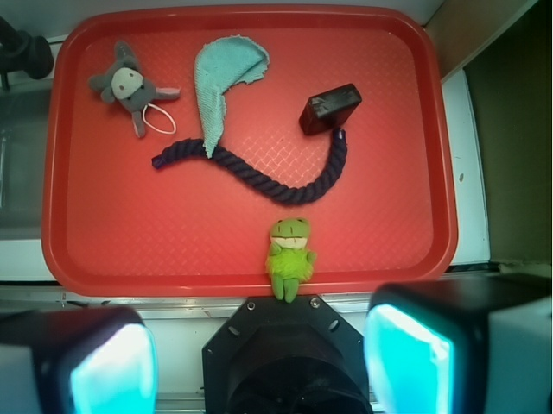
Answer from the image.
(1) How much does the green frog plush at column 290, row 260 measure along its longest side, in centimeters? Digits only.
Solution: 7.6
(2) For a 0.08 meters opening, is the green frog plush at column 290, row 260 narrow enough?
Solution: Yes.
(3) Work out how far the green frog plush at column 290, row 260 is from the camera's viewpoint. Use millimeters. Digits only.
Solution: 252
